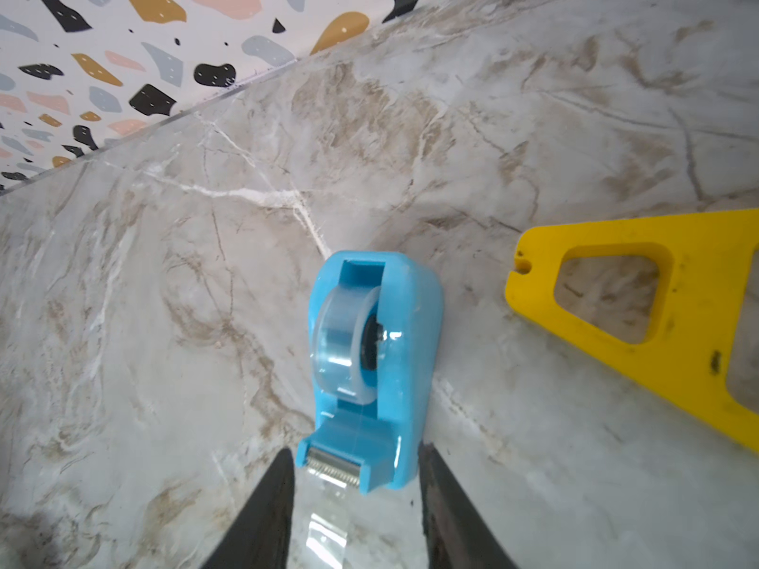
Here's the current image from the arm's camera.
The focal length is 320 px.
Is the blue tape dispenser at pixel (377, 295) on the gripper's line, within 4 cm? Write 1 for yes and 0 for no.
1
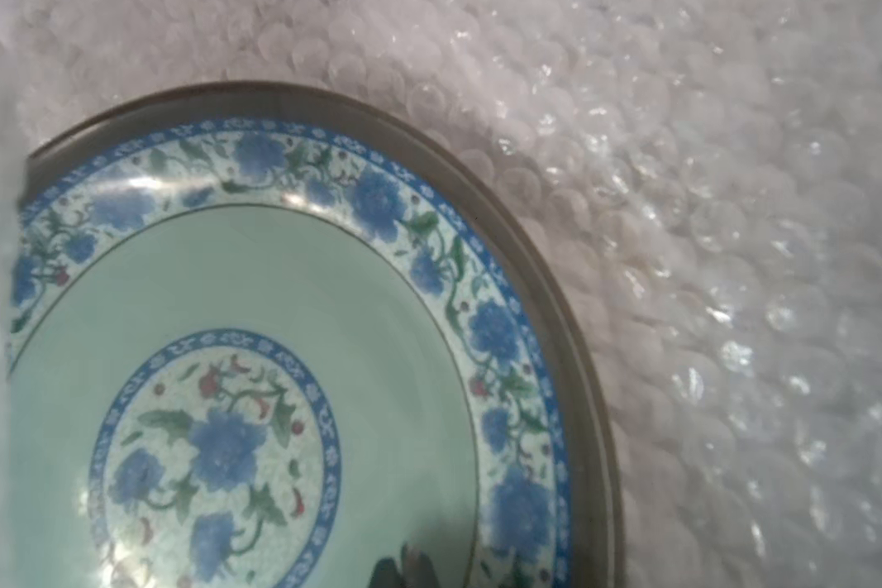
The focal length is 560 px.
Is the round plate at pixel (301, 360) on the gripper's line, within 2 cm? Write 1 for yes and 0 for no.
0
